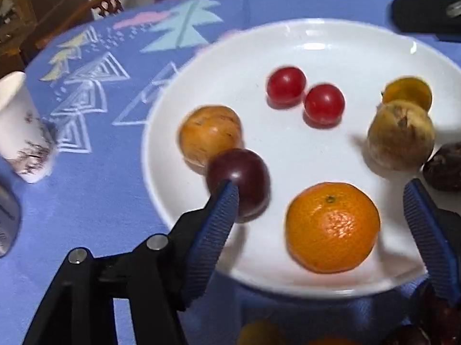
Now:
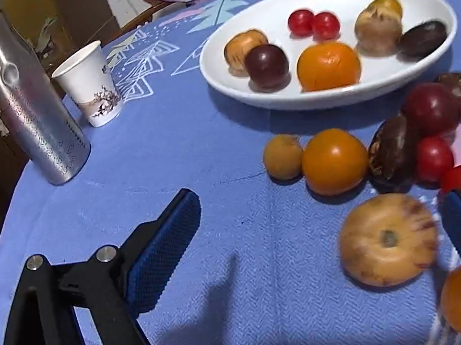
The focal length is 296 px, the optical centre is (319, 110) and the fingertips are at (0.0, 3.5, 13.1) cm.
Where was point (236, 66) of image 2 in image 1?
[193, 160]
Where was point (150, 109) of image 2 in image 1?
[85, 178]
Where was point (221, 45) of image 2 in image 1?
[176, 117]
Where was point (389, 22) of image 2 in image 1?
[421, 142]
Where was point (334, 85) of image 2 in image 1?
[337, 269]
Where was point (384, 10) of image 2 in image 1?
[416, 119]
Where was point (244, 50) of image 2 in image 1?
[207, 146]
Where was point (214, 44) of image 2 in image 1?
[166, 110]
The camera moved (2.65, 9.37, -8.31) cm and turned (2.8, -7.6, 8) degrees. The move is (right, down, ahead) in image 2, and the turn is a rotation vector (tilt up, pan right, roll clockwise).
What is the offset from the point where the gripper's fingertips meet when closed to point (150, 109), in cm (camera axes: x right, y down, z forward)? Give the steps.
Match in image 1: (85, 178)
Lens distortion: too large to triangulate
Depth ≈ 28.6 cm
Right of the camera ≈ -18.5 cm
Down from the camera ≈ -0.1 cm
From the fingertips = (right, down, depth) − fingertips = (-18.5, -0.1, 28.6) − (0.0, 3.5, 13.1) = (-18.5, -3.6, 15.5) cm
Between the fingers? no
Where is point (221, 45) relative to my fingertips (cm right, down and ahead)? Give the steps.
Match in image 1: (176, 117)
Lens distortion: noticeable, but triangulation still works here
With the camera's turn undone = (176, 117) rotated by (-2.8, 7.6, -8) degrees = (224, 147)
Shift in y = 147 − 45 = 102 px
Pixels from centre = 147 − 110 = 37 px
Depth = (focal length × move down − pixels from centre × move ahead) / shift = (296 × 9.37 − 37 × (-8.31)) / 102 = (2773.52 − (-307.47)) / 102 = 3080.99 / 102 = 30.2 cm
Right of the camera ≈ -10.6 cm
Down from the camera ≈ -7.0 cm
From the fingertips = (right, down, depth) − fingertips = (-10.6, -7.0, 30.2) − (0.0, 3.5, 13.1) = (-10.6, -10.5, 17.1) cm
Between the fingers? no
